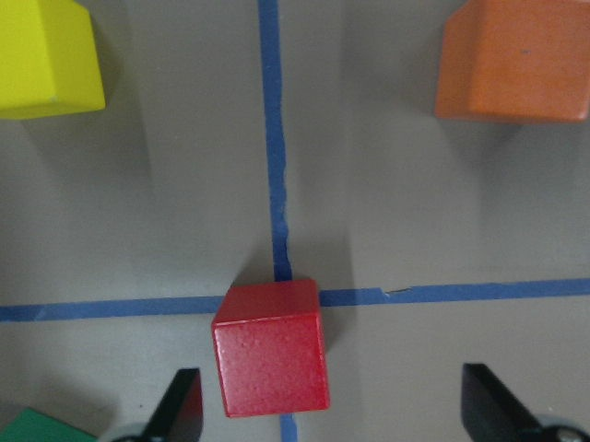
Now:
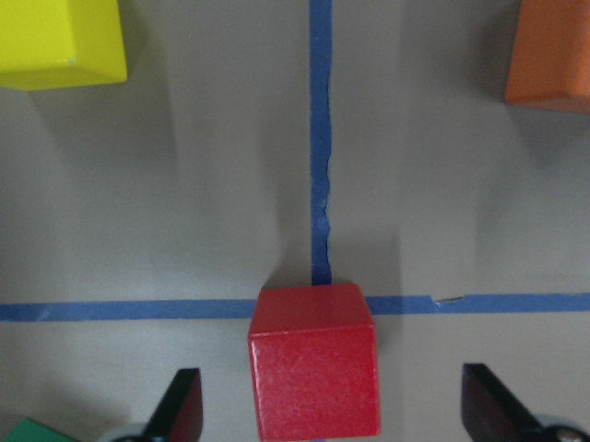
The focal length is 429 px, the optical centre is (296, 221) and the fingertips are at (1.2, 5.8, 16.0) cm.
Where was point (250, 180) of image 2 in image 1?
[215, 191]
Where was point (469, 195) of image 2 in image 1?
[409, 198]
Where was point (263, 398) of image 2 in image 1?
[226, 379]
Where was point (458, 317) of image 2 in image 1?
[406, 306]
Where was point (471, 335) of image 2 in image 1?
[419, 322]
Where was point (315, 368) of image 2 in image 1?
[269, 352]
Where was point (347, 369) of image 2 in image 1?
[297, 352]
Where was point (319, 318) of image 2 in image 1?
[273, 308]
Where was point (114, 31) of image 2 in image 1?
[92, 67]
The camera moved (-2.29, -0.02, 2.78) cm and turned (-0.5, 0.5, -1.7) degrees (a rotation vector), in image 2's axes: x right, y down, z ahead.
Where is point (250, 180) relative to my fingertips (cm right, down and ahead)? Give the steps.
Match in image 1: (215, 191)
Lens distortion: small
Corrected for the turn = (215, 191) rotated by (0.5, -0.5, 1.7) degrees = (212, 185)
Parallax in x = 212 - 250 = -38 px
Pixels from centre = 212 - 296 = -84 px
Depth = (focal length × move right - pixels from centre × move ahead) / parallax = (429 × (-2.29) - (-84) × 2.78) / (-38) = (-982.41 - (-233.52)) / (-38) = -748.89 / (-38) = 19.7 cm
Right of the camera = (x - centre x) × depth / focal length = (250 - 296) × 19.7 / 429 = -2.1 cm
Down from the camera = (y - centre y) × depth / focal length = (180 - 221) × 19.7 / 429 = -1.9 cm
From the fingertips = (right, down, depth) - fingertips = (-2.1, -1.9, 19.7) - (1.2, 5.8, 16.0) = (-3.3, -7.7, 3.7) cm
Between the fingers? no
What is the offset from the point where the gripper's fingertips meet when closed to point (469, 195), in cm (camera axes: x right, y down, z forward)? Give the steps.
Match in image 1: (409, 198)
Lens distortion: small
Corrected for the turn = (409, 198) rotated by (0.5, -0.5, 1.7) degrees = (406, 198)
Parallax in x = 406 - 469 = -63 px
Pixels from centre = 406 - 296 = 110 px
Depth = (focal length × move right - pixels from centre × move ahead) / parallax = (429 × (-2.29) - 110 × 2.78) / (-63) = (-982.41 - 305.8) / (-63) = -1288.21 / (-63) = 20.4 cm
Right of the camera = (x - centre x) × depth / focal length = (469 - 296) × 20.4 / 429 = 8.2 cm
Down from the camera = (y - centre y) × depth / focal length = (195 - 221) × 20.4 / 429 = -1.2 cm
From the fingertips = (right, down, depth) - fingertips = (8.2, -1.2, 20.4) - (1.2, 5.8, 16.0) = (7.0, -7.0, 4.4) cm
Between the fingers? no
